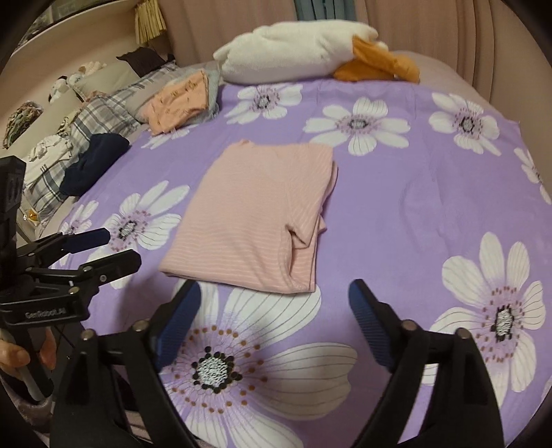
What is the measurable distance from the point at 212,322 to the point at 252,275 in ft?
0.223

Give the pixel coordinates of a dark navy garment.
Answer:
(93, 162)

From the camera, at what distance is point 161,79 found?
34.71 inches

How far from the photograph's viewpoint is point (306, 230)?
226mm

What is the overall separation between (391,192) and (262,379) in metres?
0.282

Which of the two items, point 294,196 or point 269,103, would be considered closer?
point 294,196

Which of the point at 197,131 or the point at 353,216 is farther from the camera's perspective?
the point at 197,131

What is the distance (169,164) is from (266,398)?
19.74 inches

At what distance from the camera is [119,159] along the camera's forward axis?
0.602 m

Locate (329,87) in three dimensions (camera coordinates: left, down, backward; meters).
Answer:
(-0.141, -0.374, -0.473)

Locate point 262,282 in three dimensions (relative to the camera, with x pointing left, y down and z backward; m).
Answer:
(0.015, 0.059, -0.212)

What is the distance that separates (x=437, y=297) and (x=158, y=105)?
2.928ft

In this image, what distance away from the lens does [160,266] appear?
23.9 cm

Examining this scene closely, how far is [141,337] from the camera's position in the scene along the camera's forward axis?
2.41 inches

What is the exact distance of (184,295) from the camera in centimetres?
9.2

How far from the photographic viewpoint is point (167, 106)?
588 mm

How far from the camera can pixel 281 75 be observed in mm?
510

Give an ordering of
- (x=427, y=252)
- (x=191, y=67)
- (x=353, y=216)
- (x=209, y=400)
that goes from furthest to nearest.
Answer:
(x=191, y=67)
(x=353, y=216)
(x=427, y=252)
(x=209, y=400)
